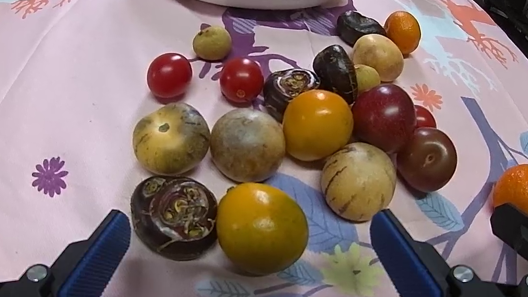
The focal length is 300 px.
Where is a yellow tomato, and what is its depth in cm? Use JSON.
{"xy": [317, 122], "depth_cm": 14.7}
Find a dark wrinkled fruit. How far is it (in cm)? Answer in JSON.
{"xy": [333, 65], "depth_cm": 18.3}
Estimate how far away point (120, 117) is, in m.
0.18
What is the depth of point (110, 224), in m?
0.09
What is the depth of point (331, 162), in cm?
14.8
